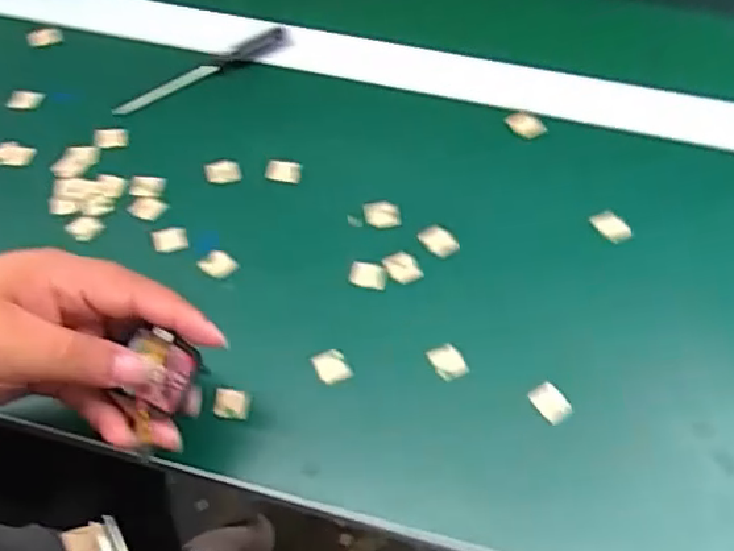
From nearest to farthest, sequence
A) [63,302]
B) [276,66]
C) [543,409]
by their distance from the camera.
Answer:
[63,302] → [543,409] → [276,66]

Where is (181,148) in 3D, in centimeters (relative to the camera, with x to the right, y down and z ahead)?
(-12.6, -8.6, 54.0)

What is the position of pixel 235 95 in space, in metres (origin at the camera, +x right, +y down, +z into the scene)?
(-0.093, -0.127, 0.565)

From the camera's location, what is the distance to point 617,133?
52.3cm

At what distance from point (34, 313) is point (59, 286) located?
0.016 metres

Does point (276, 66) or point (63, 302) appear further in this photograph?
point (276, 66)

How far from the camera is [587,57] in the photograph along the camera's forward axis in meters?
0.549

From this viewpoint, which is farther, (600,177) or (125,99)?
(125,99)

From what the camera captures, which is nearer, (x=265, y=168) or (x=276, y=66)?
(x=265, y=168)

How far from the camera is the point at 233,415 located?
1.426 ft

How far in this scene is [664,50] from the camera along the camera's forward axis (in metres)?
0.540

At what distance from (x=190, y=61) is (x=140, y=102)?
50 millimetres

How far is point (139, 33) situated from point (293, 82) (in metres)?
0.135

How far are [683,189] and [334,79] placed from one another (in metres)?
0.254

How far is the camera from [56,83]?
1.915ft

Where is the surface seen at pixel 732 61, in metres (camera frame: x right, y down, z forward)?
(0.256, -0.150, 0.543)

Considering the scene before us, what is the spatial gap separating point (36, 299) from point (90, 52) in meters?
0.311

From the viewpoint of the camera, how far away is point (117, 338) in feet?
1.256

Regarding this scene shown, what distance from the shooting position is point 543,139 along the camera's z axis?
0.525 m

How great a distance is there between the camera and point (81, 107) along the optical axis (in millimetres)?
569

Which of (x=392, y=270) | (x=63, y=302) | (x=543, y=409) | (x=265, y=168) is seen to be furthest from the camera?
(x=265, y=168)

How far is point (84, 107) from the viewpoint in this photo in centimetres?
56.8

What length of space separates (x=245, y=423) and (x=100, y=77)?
30.0cm
